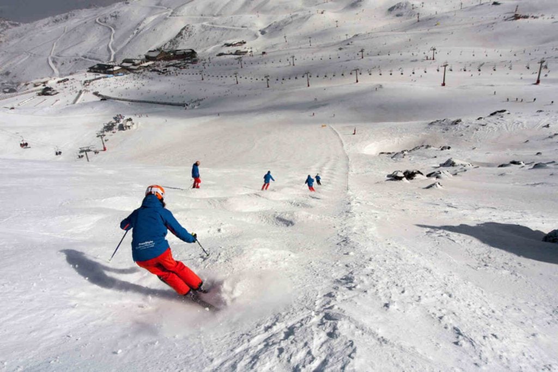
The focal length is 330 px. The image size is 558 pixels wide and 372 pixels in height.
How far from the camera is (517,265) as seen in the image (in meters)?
6.54

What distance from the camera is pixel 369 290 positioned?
15.8 ft

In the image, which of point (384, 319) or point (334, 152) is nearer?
point (384, 319)

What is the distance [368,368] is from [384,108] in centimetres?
4751

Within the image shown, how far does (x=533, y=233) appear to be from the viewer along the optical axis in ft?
29.3

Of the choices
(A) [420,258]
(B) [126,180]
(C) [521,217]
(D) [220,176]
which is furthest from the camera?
(D) [220,176]

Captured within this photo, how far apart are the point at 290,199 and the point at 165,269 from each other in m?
7.48

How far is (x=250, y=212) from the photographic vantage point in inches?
384

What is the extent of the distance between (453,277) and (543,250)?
11.7 ft

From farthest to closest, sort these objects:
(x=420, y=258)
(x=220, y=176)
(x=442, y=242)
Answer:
(x=220, y=176) > (x=442, y=242) > (x=420, y=258)

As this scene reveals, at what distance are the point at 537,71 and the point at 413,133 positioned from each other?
4161 centimetres

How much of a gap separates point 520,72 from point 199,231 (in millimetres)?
70961

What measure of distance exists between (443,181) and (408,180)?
173 centimetres

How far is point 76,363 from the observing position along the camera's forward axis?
3344 millimetres

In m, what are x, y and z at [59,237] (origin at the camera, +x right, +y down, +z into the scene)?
(-4.11, 0.97, 6.20)

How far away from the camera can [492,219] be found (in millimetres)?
10398

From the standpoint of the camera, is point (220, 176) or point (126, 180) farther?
point (220, 176)

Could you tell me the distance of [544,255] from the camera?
713 cm

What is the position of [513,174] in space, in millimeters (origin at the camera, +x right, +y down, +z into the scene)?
(12445, -636, 17578)

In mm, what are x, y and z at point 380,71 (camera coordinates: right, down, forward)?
(21988, -24877, 71688)

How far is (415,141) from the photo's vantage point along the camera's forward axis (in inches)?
1276

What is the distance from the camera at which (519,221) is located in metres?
10.2

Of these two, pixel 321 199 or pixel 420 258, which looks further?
pixel 321 199
